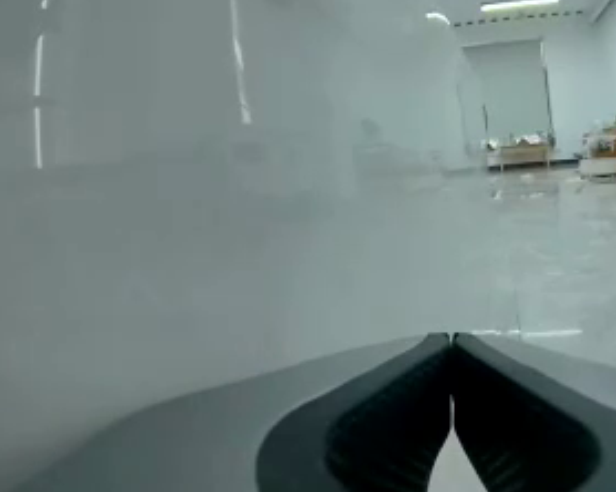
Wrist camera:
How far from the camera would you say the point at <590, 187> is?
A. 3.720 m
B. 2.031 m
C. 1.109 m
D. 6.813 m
B.

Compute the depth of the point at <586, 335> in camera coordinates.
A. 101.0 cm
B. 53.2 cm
B.

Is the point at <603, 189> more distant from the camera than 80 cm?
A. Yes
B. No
A.

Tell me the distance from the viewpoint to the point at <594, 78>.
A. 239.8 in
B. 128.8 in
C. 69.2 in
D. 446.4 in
B.

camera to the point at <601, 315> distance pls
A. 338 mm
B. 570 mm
B.

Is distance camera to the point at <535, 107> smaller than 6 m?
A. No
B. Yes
B.

